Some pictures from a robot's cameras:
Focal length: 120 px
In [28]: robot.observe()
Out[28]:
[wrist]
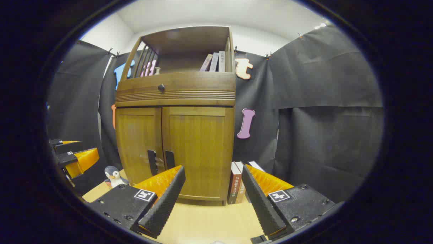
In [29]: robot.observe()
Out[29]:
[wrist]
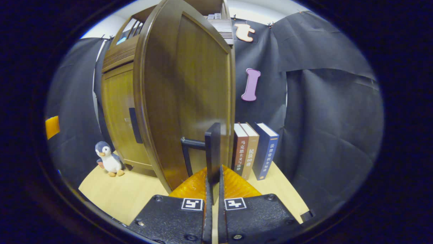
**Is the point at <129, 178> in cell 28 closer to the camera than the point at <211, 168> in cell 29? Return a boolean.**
false

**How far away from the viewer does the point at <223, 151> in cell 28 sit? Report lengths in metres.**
roughly 0.416 metres

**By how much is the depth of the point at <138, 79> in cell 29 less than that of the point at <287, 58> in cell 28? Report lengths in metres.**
0.653 metres

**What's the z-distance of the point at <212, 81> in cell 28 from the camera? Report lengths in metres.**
roughly 0.400 metres

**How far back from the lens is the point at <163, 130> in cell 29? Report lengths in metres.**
roughly 0.106 metres

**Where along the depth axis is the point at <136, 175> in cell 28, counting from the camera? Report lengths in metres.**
roughly 0.414 metres

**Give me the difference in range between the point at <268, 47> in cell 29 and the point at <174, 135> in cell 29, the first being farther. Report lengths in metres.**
roughly 0.624 metres

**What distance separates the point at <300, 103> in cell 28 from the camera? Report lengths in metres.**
roughly 0.669 metres

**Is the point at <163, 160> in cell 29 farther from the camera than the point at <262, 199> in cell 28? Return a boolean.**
true

